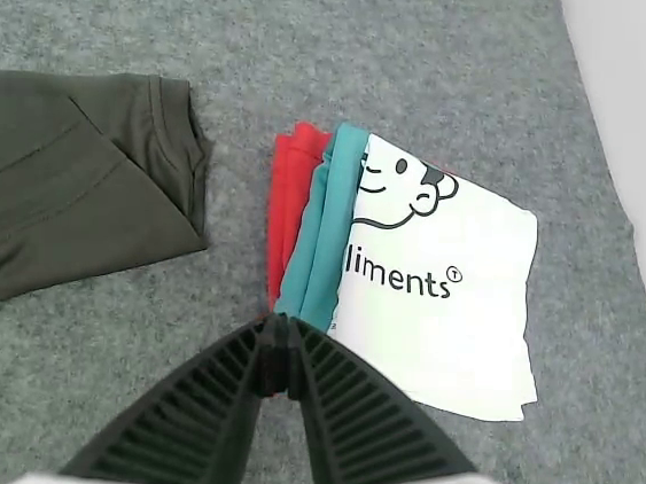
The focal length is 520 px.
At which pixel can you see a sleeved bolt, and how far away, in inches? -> This image doesn't seem to have a sleeved bolt in it.
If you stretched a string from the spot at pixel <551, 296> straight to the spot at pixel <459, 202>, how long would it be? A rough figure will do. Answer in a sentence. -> The distance of the spot at pixel <551, 296> from the spot at pixel <459, 202> is about 5 in.
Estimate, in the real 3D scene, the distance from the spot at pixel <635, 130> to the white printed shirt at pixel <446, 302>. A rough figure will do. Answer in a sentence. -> A straight line from the spot at pixel <635, 130> to the white printed shirt at pixel <446, 302> would be 12 in long.
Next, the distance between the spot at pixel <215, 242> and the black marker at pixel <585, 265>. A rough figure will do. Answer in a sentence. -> I don't see any black marker in this image.
